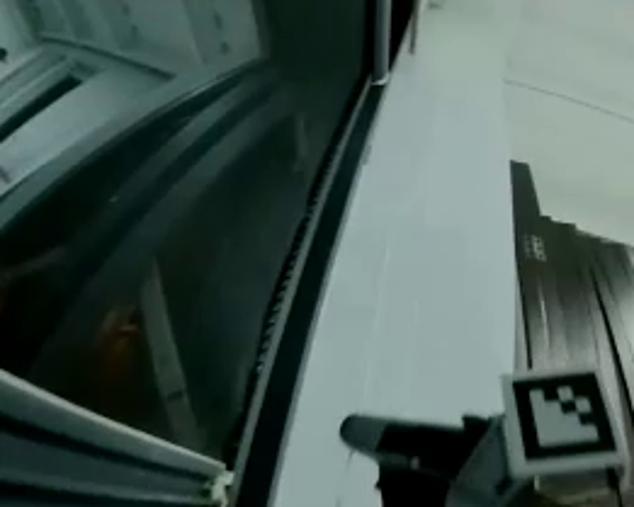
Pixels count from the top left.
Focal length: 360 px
* **measured depth of the point at (564,110) (centimetres):** 143
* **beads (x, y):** not in this picture
